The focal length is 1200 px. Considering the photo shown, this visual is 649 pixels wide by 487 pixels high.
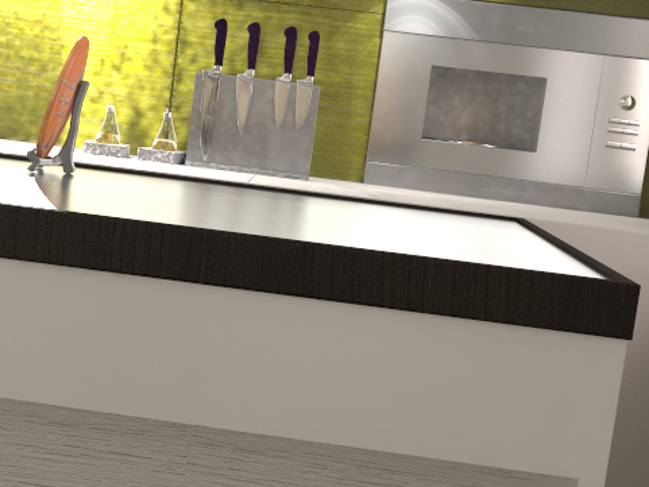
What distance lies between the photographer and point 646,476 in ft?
8.48

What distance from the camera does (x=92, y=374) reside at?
118 centimetres

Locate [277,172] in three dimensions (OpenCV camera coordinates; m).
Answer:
(-0.11, -0.17, 2.81)

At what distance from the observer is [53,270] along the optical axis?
3.82 feet

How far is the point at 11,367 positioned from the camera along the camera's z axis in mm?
1177

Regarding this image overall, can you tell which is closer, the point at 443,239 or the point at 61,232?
the point at 61,232

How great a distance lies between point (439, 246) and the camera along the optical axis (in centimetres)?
132

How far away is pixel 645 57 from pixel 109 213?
2002 mm

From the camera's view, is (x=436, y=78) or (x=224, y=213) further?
(x=436, y=78)

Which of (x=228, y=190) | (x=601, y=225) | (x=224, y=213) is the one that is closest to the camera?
(x=224, y=213)

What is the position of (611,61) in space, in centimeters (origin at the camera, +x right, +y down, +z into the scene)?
(68, -43, 293)

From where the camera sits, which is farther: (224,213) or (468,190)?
(468,190)

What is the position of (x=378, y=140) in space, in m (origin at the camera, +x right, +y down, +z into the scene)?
(0.13, -0.25, 2.95)

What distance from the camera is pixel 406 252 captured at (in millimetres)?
1220

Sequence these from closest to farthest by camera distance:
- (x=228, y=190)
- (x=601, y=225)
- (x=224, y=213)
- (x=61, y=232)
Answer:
1. (x=61, y=232)
2. (x=224, y=213)
3. (x=228, y=190)
4. (x=601, y=225)

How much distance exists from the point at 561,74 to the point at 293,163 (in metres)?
0.68

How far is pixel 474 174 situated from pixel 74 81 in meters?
1.53

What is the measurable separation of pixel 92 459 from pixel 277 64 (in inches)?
66.9

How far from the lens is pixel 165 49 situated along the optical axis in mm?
2935

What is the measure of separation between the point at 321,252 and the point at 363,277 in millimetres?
46

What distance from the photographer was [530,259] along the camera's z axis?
4.28ft

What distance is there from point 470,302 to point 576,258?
26cm

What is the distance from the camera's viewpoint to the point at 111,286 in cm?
117
